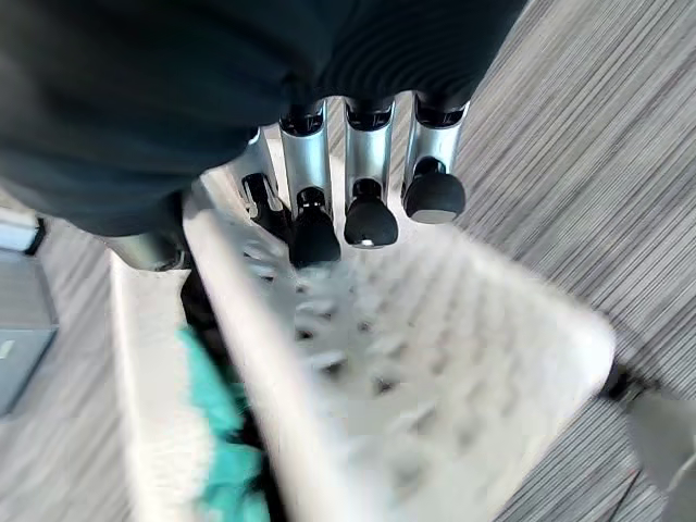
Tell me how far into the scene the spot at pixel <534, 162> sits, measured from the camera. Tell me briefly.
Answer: About 24.3 inches.
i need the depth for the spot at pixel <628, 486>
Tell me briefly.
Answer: That's 20.1 inches.
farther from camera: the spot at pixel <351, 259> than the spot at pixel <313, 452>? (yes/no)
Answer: yes
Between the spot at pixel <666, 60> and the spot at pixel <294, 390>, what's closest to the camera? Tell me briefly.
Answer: The spot at pixel <294, 390>.
